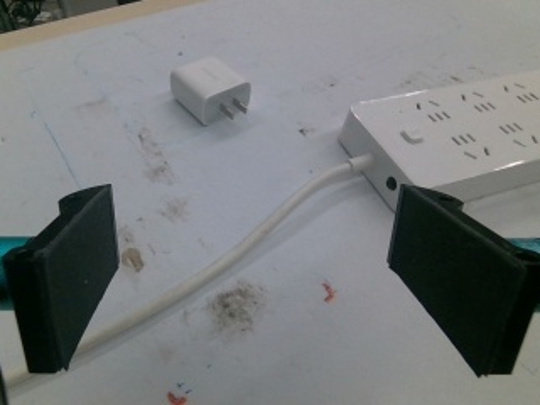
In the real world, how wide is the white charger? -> 5.4 cm
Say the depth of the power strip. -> 25.1 cm
